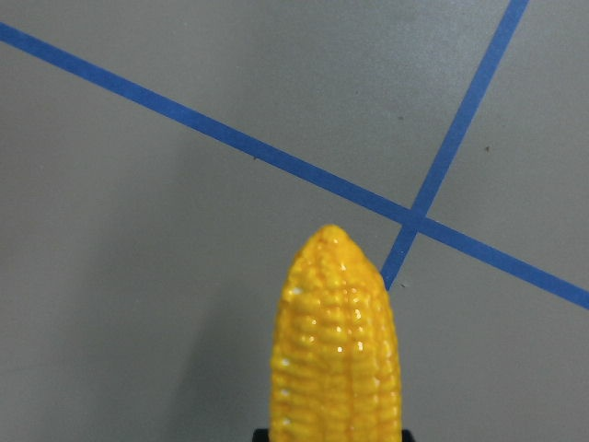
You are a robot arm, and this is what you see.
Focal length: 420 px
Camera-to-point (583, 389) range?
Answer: 26.4cm
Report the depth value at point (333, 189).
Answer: 25.5cm
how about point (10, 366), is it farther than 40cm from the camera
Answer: no
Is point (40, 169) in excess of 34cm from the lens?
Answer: no
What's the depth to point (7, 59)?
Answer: 25.1cm
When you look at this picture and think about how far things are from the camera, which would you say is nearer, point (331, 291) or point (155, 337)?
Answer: point (331, 291)
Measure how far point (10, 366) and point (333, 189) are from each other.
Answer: 22.9cm
